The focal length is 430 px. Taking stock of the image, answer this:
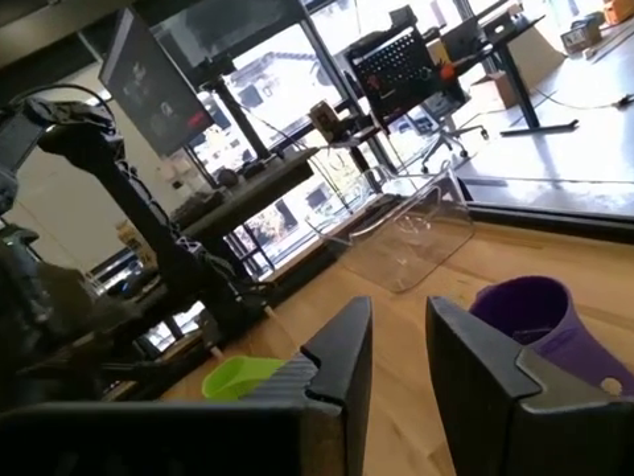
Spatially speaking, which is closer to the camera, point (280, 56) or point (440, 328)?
point (440, 328)

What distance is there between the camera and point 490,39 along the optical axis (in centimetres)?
257.3

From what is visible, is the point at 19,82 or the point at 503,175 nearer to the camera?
the point at 503,175

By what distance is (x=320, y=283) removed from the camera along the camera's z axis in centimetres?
74.1

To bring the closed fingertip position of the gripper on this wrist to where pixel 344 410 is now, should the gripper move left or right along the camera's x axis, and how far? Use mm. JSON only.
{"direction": "left", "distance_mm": 19}

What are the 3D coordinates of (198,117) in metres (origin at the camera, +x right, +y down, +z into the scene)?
(-0.322, -0.334, 1.220)

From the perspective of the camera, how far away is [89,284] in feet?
5.091

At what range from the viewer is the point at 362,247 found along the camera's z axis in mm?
633

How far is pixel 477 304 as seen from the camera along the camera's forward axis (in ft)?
1.157

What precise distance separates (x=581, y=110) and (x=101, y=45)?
3519 millimetres

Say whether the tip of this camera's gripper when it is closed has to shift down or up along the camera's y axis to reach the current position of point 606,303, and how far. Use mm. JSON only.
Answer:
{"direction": "down", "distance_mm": 37}

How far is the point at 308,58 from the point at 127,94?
2.345 metres

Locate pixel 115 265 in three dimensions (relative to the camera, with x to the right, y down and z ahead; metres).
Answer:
(-1.414, 0.193, 3.188)

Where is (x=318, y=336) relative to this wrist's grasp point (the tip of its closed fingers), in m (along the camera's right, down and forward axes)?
(-0.022, 0.000, -0.028)

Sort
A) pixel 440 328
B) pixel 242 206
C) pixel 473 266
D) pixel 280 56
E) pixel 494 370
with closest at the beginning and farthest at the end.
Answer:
1. pixel 494 370
2. pixel 440 328
3. pixel 473 266
4. pixel 242 206
5. pixel 280 56

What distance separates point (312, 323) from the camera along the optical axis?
631mm

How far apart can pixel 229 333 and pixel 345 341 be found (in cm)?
70.4

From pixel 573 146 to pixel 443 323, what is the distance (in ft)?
9.643

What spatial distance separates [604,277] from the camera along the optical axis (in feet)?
1.199

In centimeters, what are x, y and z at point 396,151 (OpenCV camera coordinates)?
(66.1, -70.6, 345.1)

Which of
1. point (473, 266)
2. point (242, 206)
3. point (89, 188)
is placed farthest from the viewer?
point (89, 188)

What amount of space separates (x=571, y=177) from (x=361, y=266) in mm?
2086

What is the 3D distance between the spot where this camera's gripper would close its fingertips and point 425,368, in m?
0.330

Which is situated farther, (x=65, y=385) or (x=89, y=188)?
(x=89, y=188)

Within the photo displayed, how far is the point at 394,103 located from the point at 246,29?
1714 millimetres

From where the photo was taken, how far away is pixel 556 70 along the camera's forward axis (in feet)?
11.679

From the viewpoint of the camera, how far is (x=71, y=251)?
312.5cm
